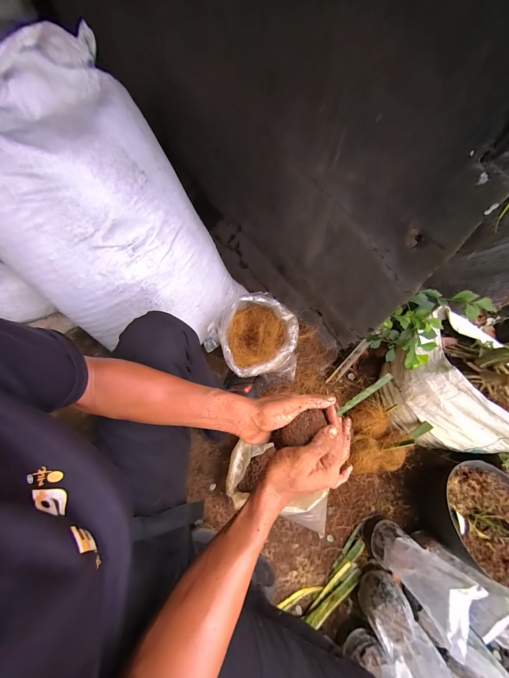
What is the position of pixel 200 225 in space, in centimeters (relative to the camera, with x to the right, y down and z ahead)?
(-14.2, -30.2, 64.1)

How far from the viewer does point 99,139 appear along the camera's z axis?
455 millimetres

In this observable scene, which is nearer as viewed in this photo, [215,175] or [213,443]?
[213,443]

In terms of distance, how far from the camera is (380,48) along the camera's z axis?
0.456 metres

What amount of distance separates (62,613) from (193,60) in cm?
90.1

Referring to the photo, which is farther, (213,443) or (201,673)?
(213,443)

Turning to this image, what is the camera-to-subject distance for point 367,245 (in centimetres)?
50.0

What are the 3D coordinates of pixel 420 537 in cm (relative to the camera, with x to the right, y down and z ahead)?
(40.2, 48.0, 58.4)

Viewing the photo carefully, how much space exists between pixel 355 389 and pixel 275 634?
1.942ft

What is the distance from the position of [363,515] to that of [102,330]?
81.3cm

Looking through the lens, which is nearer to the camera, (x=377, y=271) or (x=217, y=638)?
(x=217, y=638)

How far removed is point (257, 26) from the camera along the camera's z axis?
367 mm

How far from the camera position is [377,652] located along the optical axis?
18.70 inches

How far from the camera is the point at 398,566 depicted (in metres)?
0.515

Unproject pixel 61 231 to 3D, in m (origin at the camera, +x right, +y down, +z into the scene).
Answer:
(-0.359, -0.201, 0.450)

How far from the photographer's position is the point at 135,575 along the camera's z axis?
301 mm

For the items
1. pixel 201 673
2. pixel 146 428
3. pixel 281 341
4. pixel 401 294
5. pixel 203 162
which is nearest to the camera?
pixel 201 673

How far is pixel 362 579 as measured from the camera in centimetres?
56.9

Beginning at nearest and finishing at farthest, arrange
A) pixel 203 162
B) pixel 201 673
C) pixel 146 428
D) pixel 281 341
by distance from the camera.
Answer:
pixel 201 673, pixel 146 428, pixel 281 341, pixel 203 162

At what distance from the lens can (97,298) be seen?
52.2 centimetres

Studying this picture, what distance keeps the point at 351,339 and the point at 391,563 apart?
1.706 feet

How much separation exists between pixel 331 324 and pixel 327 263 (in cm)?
19.7

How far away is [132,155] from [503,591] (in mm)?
1093
